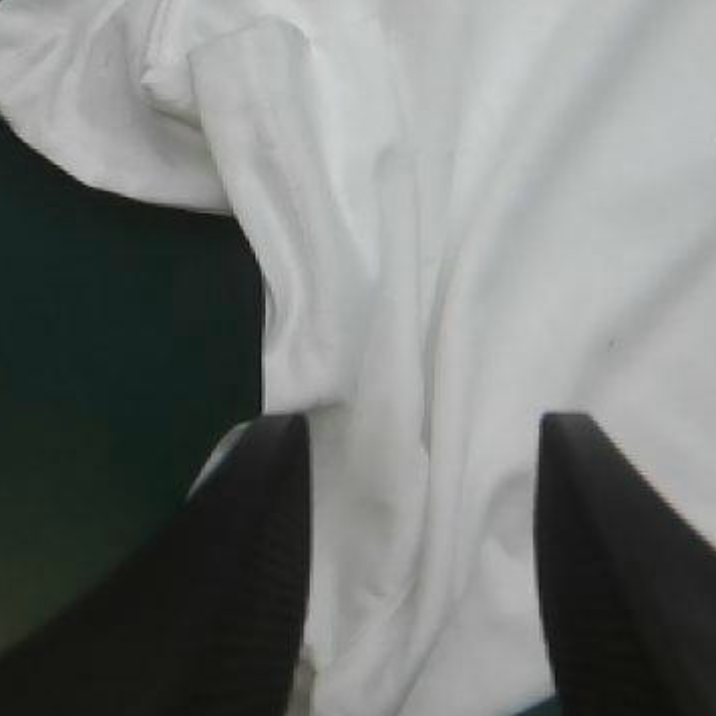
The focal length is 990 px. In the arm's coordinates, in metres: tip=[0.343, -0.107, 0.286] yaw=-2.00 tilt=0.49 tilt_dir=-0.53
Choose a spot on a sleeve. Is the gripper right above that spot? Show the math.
Sleeve: pixel (111, 91)
Going straight down, the gripper lands at: (398, 403)
Error right in the picture ~ -0.089 m
Error up in the picture ~ 0.100 m
Picture right, in the arm's axes = (cos(yaw), sin(yaw)) = (cos(-2.00), sin(-2.00)) = (-0.416, -0.909)
Picture up, in the arm's axes = (-sin(yaw), cos(yaw)) = (0.909, -0.416)
Move = error right * picture right + error up * picture up = -0.089 * (-0.416, -0.909) + 0.100 * (0.909, -0.416) = (0.128, 0.039) m
New position = tip + move = (0.343, -0.107) + (0.128, 0.039) = (0.471, -0.068) m
Distance to move = sqrt(0.128**2 + 0.039**2) = 0.134 m
Lined up (within 0.02 m)? 0.134 >= 0.02, so no
